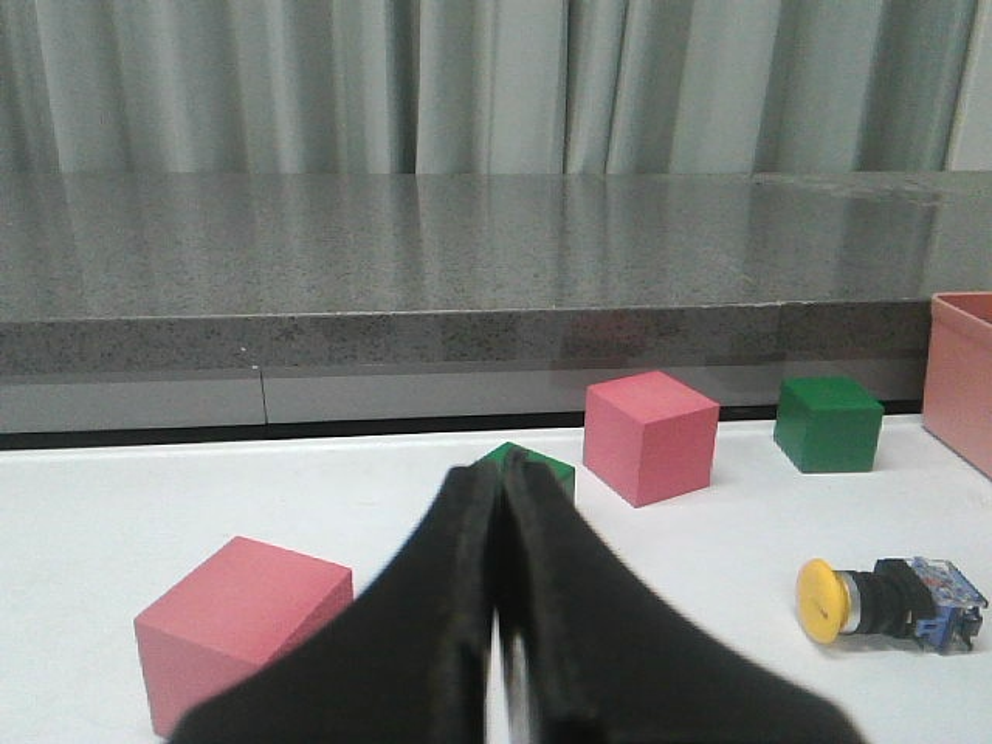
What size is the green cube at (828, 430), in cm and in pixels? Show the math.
True size ≈ 6.5 cm
Edges: (828, 377), (828, 471)
Size in pixels = 471 - 377 = 94 px
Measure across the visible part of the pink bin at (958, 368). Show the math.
True size ≈ 10.8 cm
Edges: (957, 293), (957, 451)
Size in pixels = 451 - 293 = 158 px
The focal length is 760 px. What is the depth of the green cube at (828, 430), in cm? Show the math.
Depth = focal length · true size / size in pixels = 760 · 6.5 / 94 = 52.6 cm
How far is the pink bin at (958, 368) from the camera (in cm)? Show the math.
Depth = focal length · true size / size in pixels = 760 · 10.8 / 158 = 51.9 cm
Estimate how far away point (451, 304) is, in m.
0.530
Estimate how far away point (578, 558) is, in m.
0.083
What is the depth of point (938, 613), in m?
0.357
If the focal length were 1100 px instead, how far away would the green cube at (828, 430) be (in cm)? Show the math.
Depth = focal length · true size / size in pixels = 1100 · 6.5 / 94 = 76.1 cm
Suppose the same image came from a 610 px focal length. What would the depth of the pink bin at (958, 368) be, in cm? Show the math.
Depth = focal length · true size / size in pixels = 610 · 10.8 / 158 = 41.7 cm
